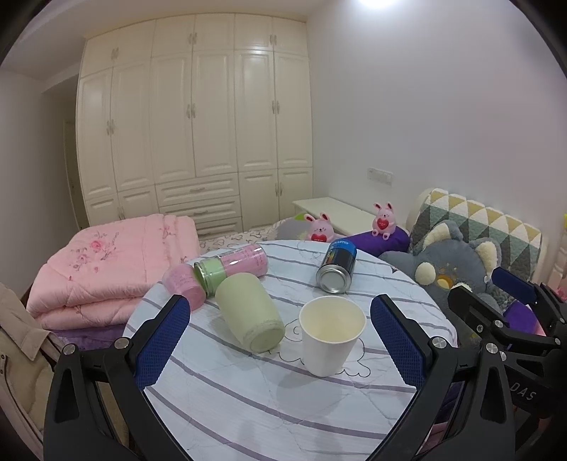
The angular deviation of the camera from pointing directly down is 68°.
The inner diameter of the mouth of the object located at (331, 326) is 2.6 inches.
